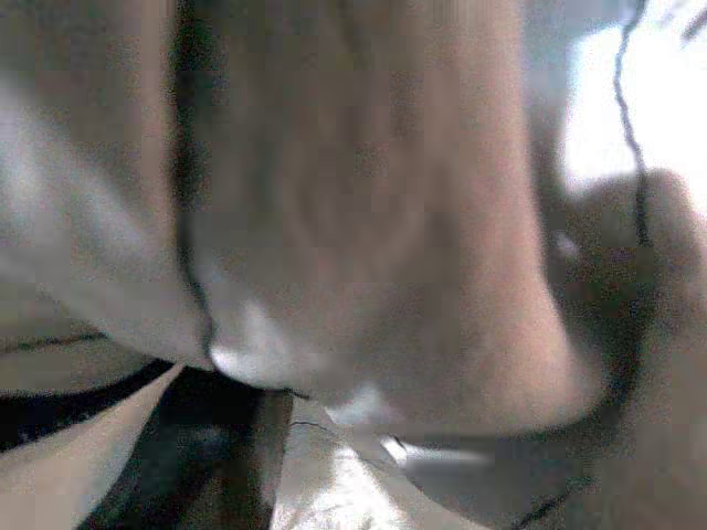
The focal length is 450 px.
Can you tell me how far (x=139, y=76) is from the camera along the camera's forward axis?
4.5 centimetres

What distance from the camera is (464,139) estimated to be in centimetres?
5.3

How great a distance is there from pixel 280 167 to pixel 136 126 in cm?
1.5

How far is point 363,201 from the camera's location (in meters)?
0.053

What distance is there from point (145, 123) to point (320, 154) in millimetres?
19

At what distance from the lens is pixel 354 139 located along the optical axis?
50 millimetres

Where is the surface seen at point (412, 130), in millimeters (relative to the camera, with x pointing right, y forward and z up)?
(7, 51, 15)

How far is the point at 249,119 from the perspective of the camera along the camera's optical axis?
4.9 centimetres

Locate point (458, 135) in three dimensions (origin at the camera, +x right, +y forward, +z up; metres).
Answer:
(0.012, 0.052, 0.015)

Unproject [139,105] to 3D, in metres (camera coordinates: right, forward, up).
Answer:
(-0.022, 0.046, 0.016)

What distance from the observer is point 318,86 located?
0.159 feet

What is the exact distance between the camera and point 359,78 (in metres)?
0.049

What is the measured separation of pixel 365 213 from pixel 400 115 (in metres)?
0.012

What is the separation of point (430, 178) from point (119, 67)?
0.035 m

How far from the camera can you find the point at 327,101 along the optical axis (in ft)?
0.161

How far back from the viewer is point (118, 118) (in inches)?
1.85
